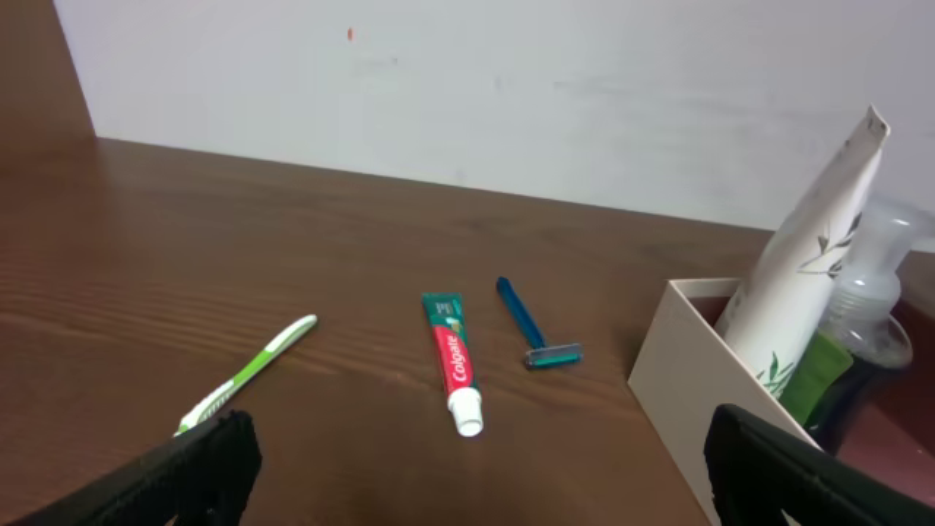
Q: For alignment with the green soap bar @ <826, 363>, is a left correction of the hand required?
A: No
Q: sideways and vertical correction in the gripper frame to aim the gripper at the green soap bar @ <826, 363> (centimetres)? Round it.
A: Right: 19cm; down: 9cm
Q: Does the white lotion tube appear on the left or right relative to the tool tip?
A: Right
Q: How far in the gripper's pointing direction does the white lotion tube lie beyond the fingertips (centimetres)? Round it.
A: 13cm
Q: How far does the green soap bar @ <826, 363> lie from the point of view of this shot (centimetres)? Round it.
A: 25cm
